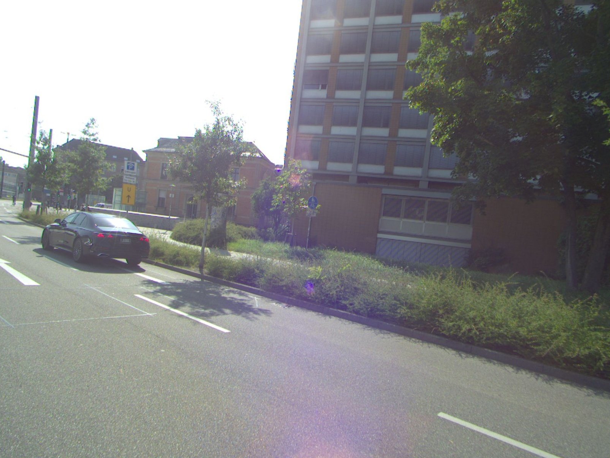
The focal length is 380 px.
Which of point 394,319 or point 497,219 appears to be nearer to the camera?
point 394,319

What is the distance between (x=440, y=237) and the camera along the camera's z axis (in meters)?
24.8

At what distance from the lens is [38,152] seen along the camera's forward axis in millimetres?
27712

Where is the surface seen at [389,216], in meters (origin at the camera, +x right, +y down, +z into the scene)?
(5.67, -0.81, 25.85)

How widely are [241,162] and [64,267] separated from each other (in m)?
5.94

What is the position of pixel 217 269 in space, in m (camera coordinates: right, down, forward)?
(-2.58, 1.14, 10.96)

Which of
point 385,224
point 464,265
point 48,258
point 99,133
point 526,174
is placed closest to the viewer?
point 48,258

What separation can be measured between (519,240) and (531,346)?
64.1ft

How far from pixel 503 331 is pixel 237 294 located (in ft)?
18.3

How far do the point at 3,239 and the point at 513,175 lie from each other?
18.5 metres

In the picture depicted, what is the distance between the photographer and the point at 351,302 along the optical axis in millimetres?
7585

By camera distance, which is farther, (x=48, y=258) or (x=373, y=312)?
(x=48, y=258)

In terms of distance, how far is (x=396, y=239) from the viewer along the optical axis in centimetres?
2557

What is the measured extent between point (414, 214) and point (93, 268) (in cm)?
2019

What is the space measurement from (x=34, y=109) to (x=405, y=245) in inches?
1375

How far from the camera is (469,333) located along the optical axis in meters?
6.53

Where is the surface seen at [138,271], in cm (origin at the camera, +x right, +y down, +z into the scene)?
(-484, 117, 1066)

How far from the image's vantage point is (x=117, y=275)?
932 cm

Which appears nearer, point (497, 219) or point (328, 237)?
point (497, 219)

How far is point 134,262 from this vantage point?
11696mm

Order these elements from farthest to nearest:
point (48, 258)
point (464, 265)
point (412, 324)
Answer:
point (464, 265), point (48, 258), point (412, 324)

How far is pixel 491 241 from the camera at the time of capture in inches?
930

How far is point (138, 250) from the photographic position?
35.1 feet
